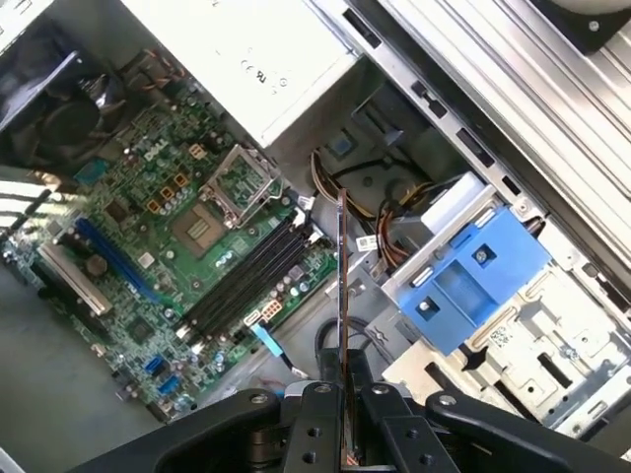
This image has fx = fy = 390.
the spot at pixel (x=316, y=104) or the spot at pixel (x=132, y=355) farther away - the spot at pixel (x=132, y=355)
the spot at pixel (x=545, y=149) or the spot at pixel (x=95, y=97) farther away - the spot at pixel (x=95, y=97)
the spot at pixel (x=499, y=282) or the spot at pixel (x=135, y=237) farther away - the spot at pixel (x=135, y=237)
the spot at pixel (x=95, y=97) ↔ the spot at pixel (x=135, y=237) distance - 0.14m
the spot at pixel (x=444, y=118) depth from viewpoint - 0.22m
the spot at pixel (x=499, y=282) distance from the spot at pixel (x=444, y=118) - 0.10m
